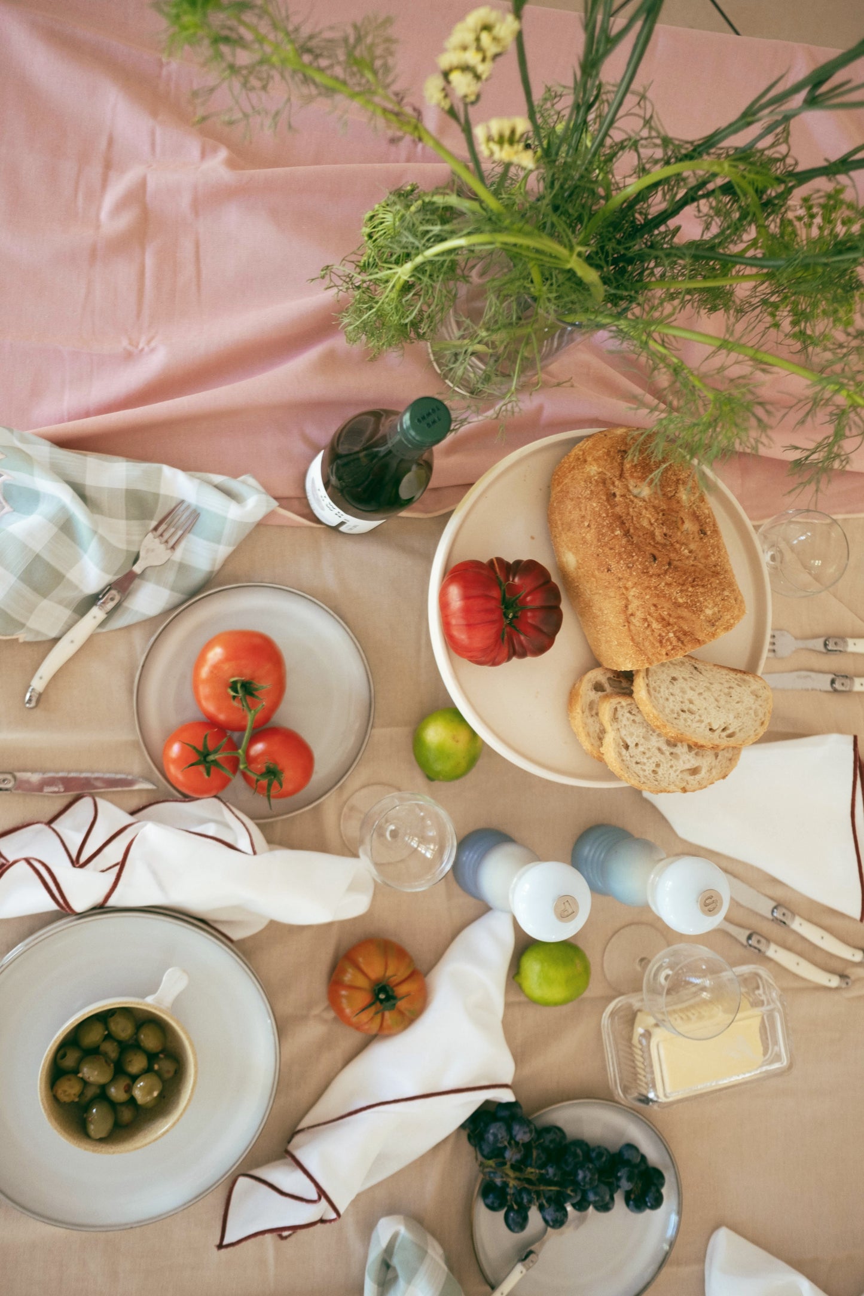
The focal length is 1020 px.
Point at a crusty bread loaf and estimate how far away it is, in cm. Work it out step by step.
Pixel: (640, 555)
Edges: (586, 438), (684, 653)
Apparent size = √((684 - 586)² + (653 - 438)²) = 236 px
Real size ≈ 17.9 cm
Depth = focal length · real size / apparent size = 1020 · 17.9 / 236 = 77.4 cm
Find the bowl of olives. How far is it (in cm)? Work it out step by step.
Pixel: (119, 1072)
Edges: (66, 1140), (188, 977)
Apparent size = √((188 - 66)² + (1140 - 977)²) = 204 px
Real size ≈ 14.4 cm
Depth = focal length · real size / apparent size = 1020 · 14.4 / 204 = 72.0 cm
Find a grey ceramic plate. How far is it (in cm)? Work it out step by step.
Pixel: (304, 704)
Edges: (150, 642), (371, 722)
Apparent size = √((371 - 150)² + (722 - 642)²) = 235 px
Real size ≈ 19.4 cm
Depth = focal length · real size / apparent size = 1020 · 19.4 / 235 = 84.2 cm
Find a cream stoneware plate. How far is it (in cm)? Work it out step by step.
Pixel: (550, 675)
Edges: (470, 722), (711, 479)
Apparent size = √((711 - 470)² + (722 - 479)²) = 342 px
Real size ≈ 27.6 cm
Depth = focal length · real size / apparent size = 1020 · 27.6 / 342 = 82.3 cm
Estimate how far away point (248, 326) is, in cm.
83.1
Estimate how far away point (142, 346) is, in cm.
83.1
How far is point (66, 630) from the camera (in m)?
0.81
